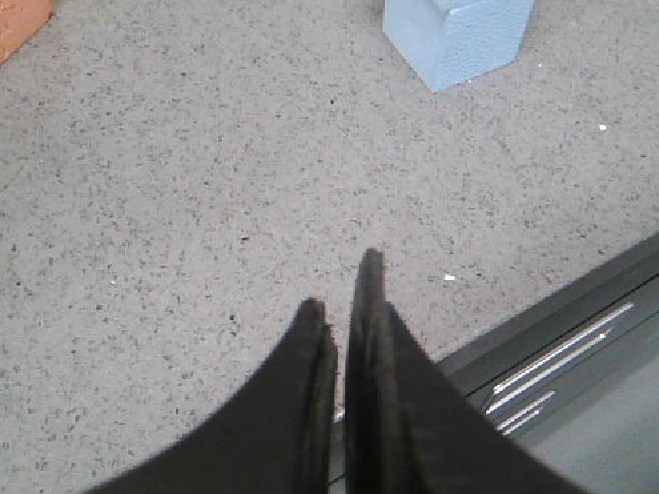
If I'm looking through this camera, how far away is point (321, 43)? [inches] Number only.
15.6
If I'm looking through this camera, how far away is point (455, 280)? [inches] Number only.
12.4
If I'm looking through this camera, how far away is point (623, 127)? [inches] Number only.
14.4
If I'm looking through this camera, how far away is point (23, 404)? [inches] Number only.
11.1
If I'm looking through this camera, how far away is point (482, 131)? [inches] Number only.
14.2
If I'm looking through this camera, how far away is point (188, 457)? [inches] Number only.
2.8
